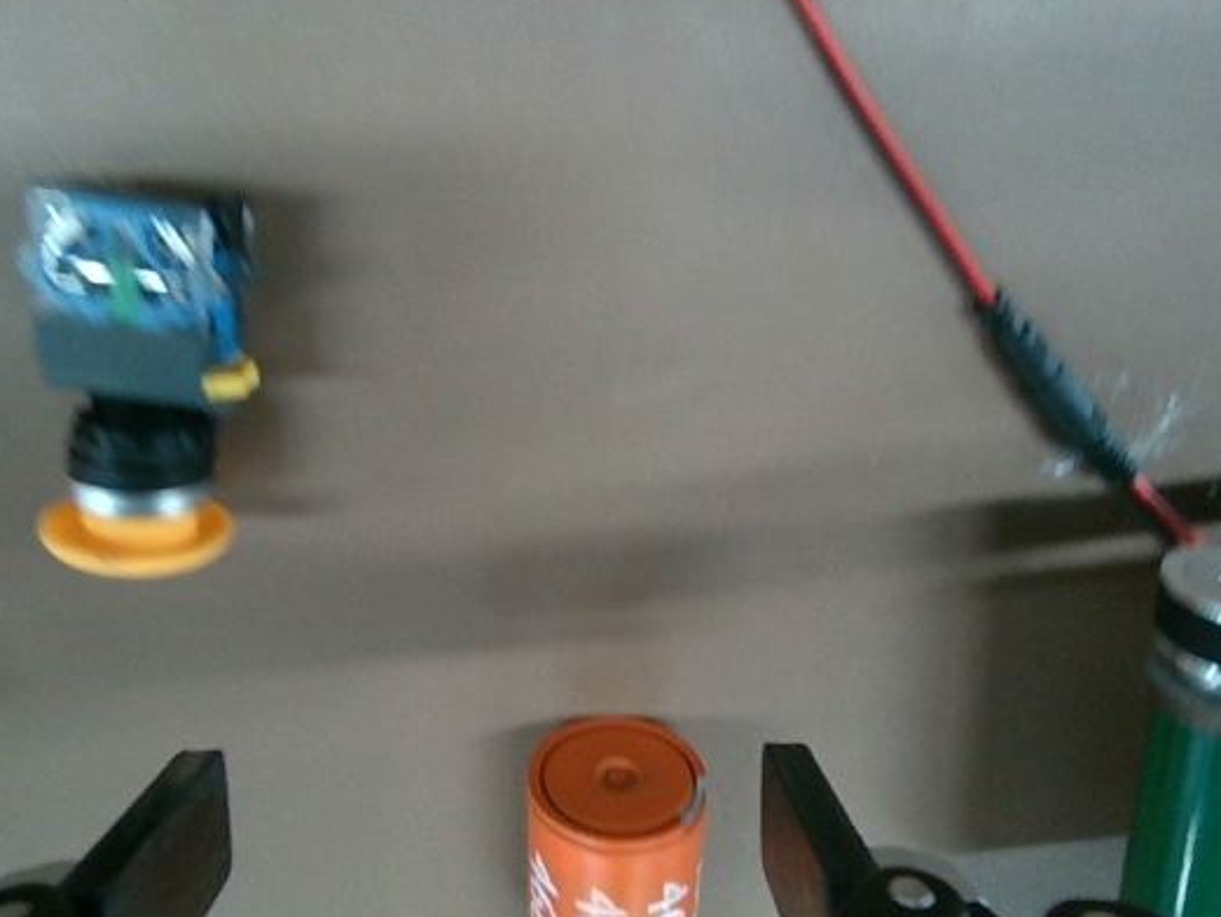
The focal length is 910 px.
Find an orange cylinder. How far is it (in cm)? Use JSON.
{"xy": [614, 782], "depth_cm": 22.5}
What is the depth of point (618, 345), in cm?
20.8
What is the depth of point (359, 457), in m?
0.22
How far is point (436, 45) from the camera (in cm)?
18.4
